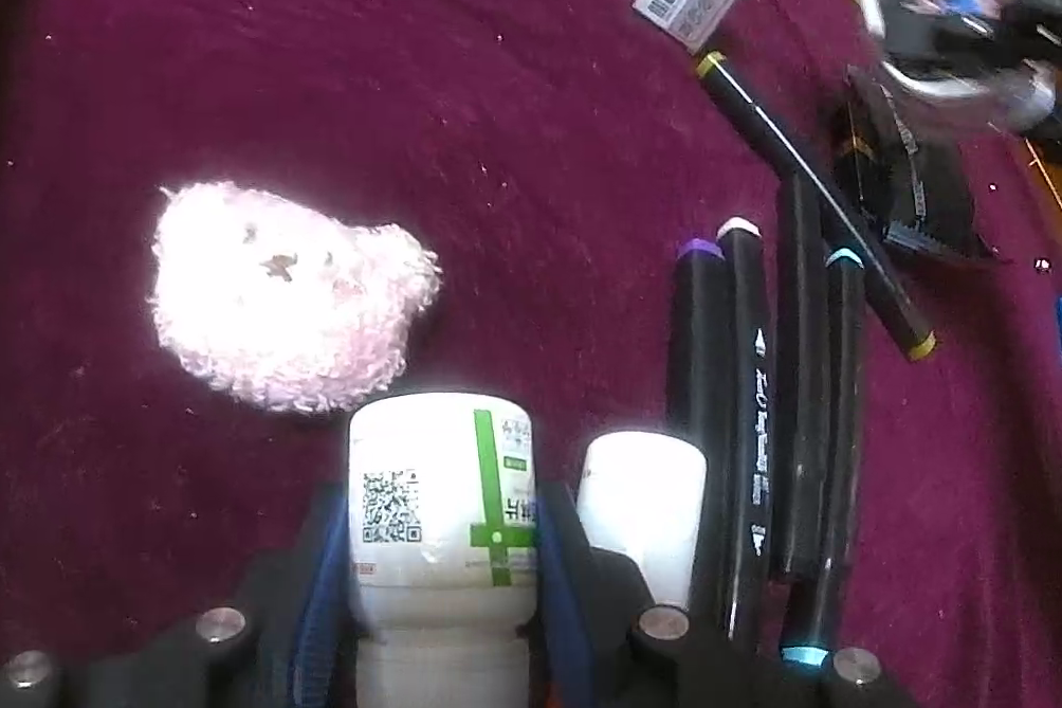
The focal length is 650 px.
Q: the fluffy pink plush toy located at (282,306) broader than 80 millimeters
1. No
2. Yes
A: 1.
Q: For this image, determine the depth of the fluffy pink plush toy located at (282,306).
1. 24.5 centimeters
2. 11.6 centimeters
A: 2.
